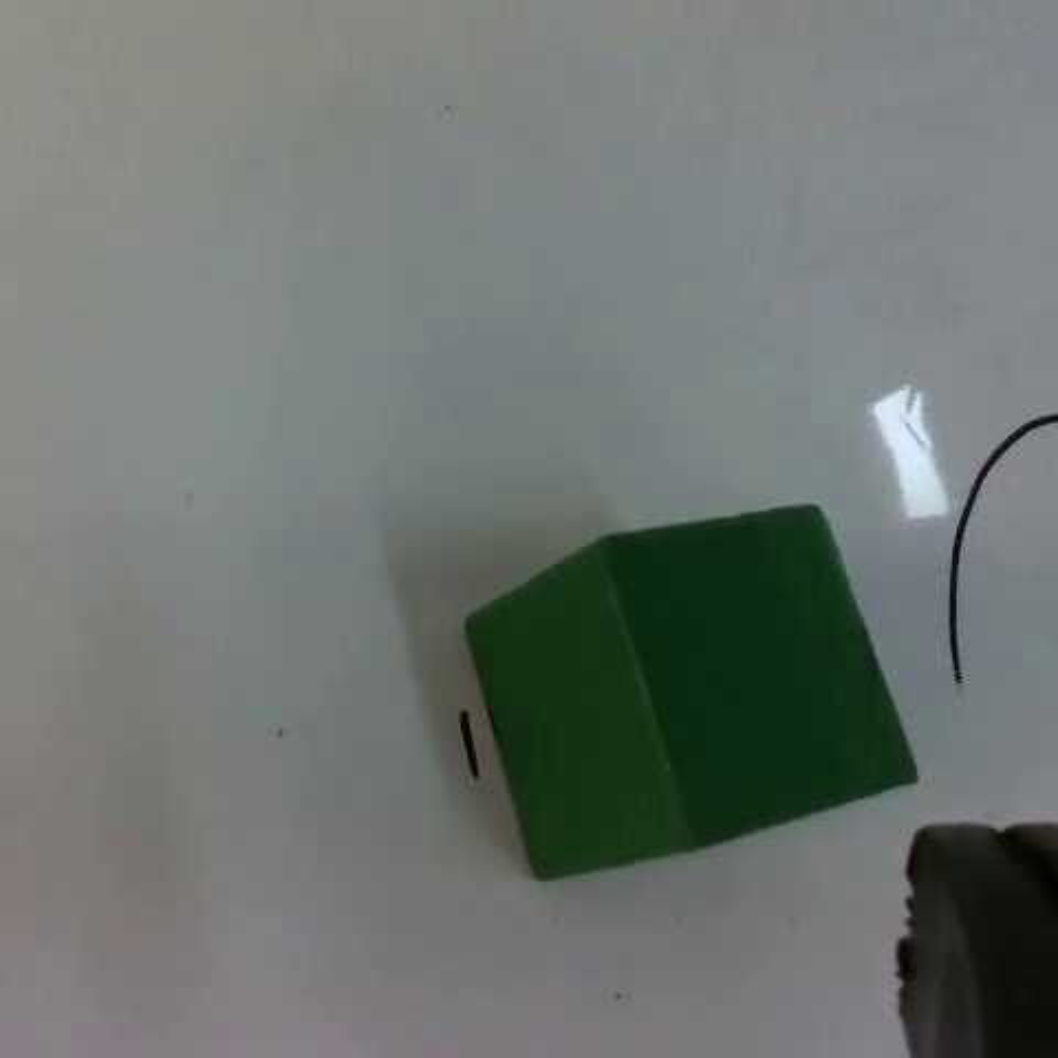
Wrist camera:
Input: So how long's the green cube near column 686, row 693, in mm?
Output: Probably 69 mm.
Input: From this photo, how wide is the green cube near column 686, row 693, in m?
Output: Just about 0.049 m.
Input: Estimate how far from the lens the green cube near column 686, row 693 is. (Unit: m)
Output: Roughly 0.211 m.
